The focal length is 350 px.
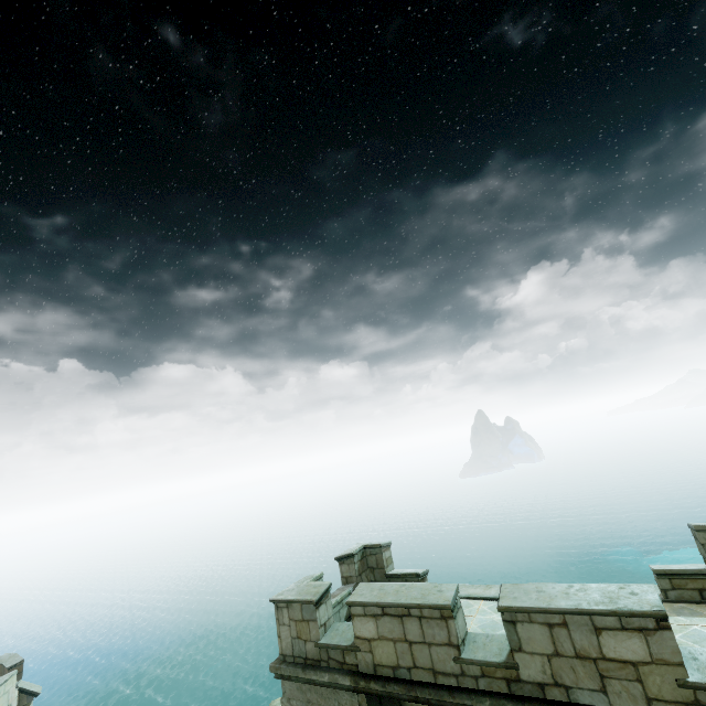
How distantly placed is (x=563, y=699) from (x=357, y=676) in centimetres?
355

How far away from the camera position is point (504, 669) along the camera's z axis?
5672mm

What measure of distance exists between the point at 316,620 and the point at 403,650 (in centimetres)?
203

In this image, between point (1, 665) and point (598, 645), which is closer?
point (598, 645)

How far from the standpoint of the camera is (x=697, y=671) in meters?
4.69

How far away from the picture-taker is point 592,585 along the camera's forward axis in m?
5.65

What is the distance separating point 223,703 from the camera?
172 ft

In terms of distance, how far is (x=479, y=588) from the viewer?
944 cm

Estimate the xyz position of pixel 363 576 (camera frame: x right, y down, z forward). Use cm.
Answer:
(31, 654, 1033)

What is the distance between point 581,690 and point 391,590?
3229 mm

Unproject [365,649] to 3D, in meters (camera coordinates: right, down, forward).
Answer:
(0.25, 5.77, 6.88)

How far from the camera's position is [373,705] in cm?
665

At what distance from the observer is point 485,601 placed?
28.9 ft

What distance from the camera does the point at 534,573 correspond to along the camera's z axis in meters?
71.0

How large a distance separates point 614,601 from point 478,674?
99.3 inches

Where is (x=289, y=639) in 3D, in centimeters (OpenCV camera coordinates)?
(-140, 634, 782)

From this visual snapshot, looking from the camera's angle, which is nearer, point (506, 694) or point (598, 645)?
point (598, 645)

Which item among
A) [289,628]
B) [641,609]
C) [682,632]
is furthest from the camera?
[289,628]

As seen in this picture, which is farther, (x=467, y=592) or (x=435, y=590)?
(x=467, y=592)

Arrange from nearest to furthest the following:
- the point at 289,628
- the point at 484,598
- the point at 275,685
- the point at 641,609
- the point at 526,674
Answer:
the point at 641,609
the point at 526,674
the point at 289,628
the point at 484,598
the point at 275,685

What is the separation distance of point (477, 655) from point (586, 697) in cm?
153

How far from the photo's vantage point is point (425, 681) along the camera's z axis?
6.25m

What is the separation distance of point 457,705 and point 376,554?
15.7 ft
